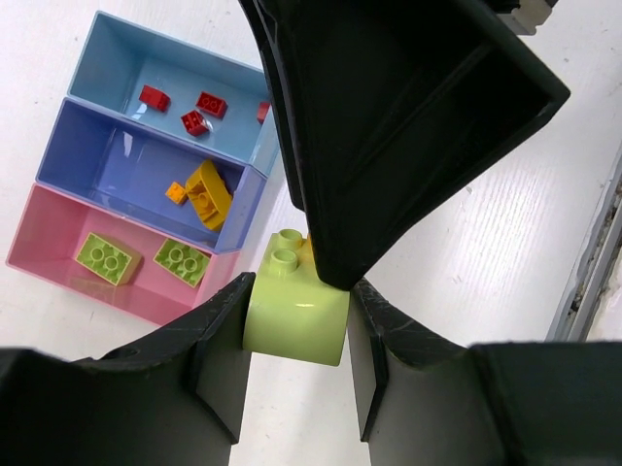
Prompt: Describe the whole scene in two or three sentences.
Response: A black gripper holds a lime green toy brick above a white surface. Beside it are three bins in a row, coloured light blue, dark blue and pink. They hold red, orange-yellow and lime green toy bricks respectively.

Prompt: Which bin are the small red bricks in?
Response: The light blue bin

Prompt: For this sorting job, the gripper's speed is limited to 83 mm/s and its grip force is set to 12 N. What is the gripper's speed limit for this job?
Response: 83 mm/s

Prompt: How far off is the lime brick near (296, 316) from whoever took this picture? [mm] Roughly is fine. Return JSON.
Response: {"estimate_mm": 117}

Prompt: Is the point at (407, 266) or the point at (349, 189) the nearer one? Return JSON.
Response: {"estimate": "point at (349, 189)"}

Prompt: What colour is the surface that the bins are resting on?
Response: White

